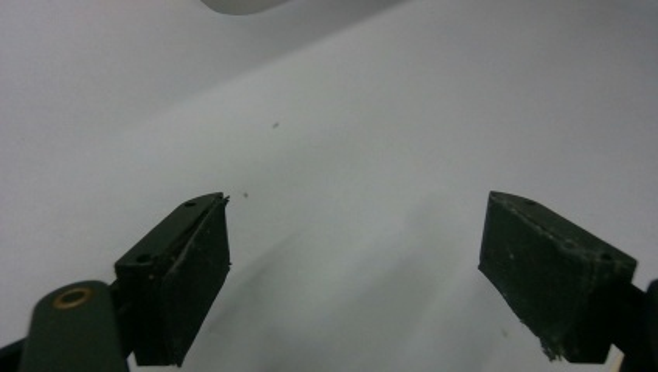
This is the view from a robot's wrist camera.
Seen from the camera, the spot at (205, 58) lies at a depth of 183 mm.
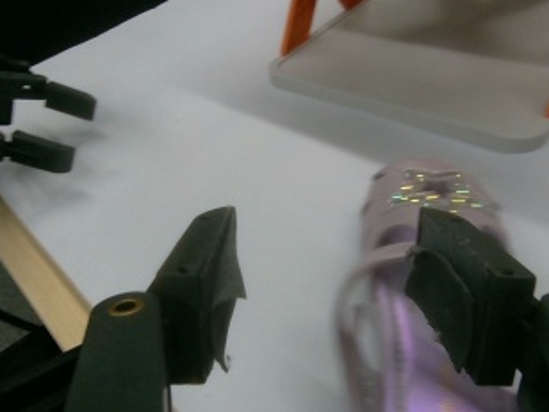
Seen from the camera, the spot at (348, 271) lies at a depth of 213 mm.
